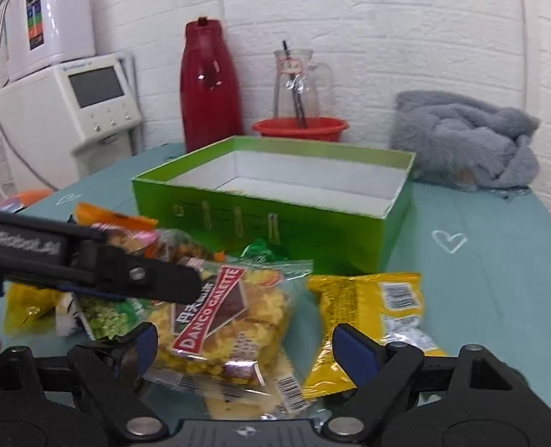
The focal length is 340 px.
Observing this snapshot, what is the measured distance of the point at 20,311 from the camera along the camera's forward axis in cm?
23.1

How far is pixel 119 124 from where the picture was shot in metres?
0.81

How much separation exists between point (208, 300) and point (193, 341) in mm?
34

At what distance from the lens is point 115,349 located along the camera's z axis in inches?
3.49

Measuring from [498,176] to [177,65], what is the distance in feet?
2.51

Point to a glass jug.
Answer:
(300,80)

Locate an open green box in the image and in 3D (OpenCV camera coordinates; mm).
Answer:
(293, 238), at (15, 12, 291)

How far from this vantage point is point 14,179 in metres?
0.88

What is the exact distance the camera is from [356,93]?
26.93 inches

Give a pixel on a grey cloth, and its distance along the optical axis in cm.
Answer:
(464, 140), 46.0 cm

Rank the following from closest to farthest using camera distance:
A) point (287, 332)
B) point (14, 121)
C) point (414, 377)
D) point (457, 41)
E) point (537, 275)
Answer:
1. point (414, 377)
2. point (287, 332)
3. point (537, 275)
4. point (457, 41)
5. point (14, 121)

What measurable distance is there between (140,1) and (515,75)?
923 mm

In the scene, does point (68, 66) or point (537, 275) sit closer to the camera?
point (537, 275)

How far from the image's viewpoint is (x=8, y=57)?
0.70m

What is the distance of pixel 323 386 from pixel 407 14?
693 mm

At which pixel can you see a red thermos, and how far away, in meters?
(210, 85), 0.654 meters

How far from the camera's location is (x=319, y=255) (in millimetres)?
286

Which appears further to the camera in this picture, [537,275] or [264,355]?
[537,275]

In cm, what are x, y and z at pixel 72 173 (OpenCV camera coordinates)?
(-51.1, -13.6, 76.1)

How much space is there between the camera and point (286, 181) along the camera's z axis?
0.51 meters

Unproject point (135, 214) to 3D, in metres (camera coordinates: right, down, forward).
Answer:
(-0.196, -0.015, 0.456)

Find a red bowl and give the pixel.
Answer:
(300, 126)

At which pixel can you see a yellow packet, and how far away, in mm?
(371, 311), 207 mm
